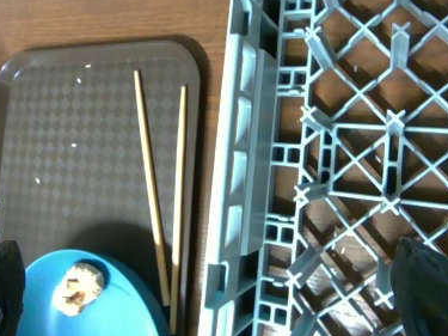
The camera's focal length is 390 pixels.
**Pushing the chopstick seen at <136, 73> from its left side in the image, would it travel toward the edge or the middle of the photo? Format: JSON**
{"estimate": "the middle"}

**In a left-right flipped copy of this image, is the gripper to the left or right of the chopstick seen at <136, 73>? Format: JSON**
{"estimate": "left"}

